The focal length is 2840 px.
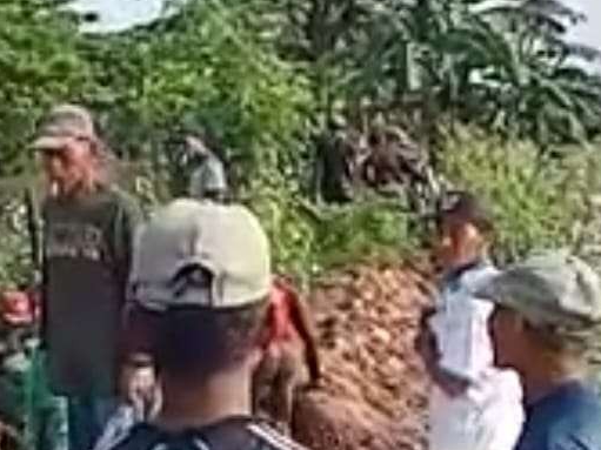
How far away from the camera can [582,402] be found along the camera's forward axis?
433 centimetres

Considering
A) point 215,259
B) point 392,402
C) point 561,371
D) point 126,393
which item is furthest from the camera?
point 392,402

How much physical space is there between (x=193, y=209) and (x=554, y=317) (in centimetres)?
114

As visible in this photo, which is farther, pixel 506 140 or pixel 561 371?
pixel 506 140

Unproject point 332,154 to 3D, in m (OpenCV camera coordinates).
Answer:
(0.22, -0.50, 20.12)

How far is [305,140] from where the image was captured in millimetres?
19963

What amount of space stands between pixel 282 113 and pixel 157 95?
0.86 meters

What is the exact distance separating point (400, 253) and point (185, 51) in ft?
7.69

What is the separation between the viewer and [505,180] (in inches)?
758

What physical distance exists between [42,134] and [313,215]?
10.3 m

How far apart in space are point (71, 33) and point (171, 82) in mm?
24796

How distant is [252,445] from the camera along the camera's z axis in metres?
3.26

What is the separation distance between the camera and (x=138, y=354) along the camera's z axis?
3.58 m

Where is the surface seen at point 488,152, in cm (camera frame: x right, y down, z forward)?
(134, -52, 2021)

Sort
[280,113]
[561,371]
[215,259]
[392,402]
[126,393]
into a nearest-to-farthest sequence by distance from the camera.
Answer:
1. [215,259]
2. [561,371]
3. [126,393]
4. [392,402]
5. [280,113]

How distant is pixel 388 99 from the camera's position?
73.7 feet

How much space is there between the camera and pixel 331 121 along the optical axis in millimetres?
20715

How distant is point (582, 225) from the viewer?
20082mm

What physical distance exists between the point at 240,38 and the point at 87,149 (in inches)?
458

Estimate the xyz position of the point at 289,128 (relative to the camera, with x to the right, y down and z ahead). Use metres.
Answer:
(-0.07, -0.66, 19.32)

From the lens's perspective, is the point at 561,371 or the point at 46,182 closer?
the point at 561,371

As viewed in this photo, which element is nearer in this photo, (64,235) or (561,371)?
(561,371)

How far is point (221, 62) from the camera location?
19.4 metres
